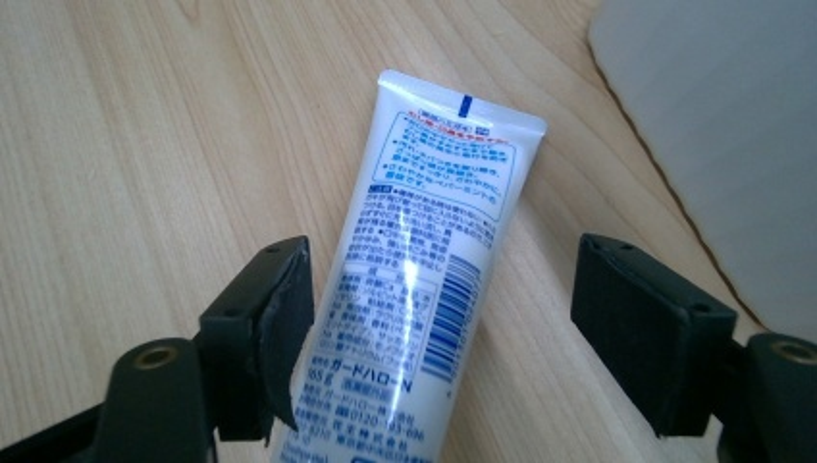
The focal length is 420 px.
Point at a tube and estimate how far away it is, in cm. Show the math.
Pixel: (424, 261)
Endpoints: (333, 266), (476, 312)
Apparent span = √((476 − 333)² + (312 − 266)²) = 150 px
Actual span ≈ 4.1 cm
Distance = focal length × actual span ÷ apparent span = 420 × 4.1 ÷ 150 = 11.5 cm
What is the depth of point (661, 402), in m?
0.070
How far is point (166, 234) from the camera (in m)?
0.139
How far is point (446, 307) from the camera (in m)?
0.108
